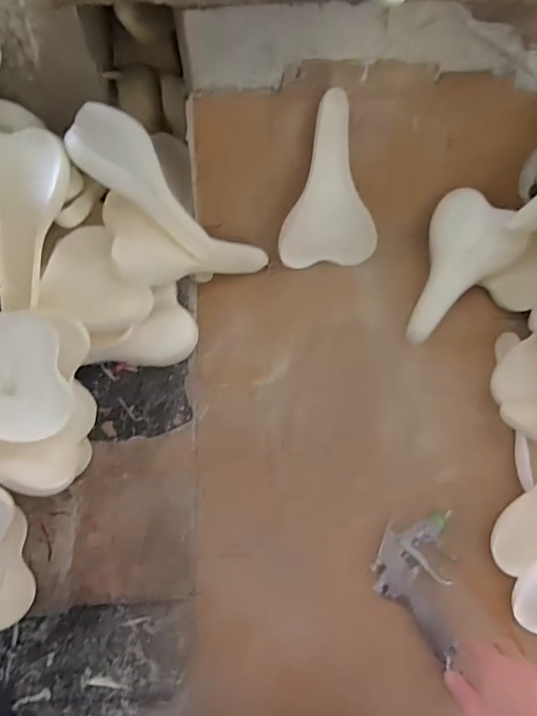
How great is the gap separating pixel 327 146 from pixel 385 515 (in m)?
0.536

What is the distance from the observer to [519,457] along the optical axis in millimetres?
701

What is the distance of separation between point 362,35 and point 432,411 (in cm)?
52.8

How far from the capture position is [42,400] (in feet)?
2.065

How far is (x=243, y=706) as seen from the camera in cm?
60.0

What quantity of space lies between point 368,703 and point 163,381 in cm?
50.9

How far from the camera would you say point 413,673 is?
23.86 inches

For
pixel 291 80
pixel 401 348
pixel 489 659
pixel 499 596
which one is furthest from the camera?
pixel 401 348

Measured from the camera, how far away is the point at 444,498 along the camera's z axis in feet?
2.231

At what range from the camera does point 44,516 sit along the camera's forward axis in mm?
697

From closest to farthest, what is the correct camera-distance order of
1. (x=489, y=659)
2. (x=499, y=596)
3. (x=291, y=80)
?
(x=489, y=659) → (x=499, y=596) → (x=291, y=80)

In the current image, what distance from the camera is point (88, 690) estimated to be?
0.617 metres

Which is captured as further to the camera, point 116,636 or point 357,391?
point 357,391

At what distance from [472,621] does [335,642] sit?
17.3 centimetres

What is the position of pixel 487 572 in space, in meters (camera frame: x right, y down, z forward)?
(0.285, 0.280, 0.634)

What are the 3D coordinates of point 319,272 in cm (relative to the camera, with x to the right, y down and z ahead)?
(8.8, -14.6, 84.4)

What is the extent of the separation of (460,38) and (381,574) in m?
0.740

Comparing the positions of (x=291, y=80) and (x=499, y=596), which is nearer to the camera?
(x=499, y=596)

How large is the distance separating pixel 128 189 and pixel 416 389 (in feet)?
1.651

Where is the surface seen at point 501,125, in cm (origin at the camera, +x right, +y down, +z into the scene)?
(36.8, -36.8, 77.8)

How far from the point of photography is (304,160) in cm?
77.0

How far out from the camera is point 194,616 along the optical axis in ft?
2.103

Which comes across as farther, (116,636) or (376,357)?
(376,357)
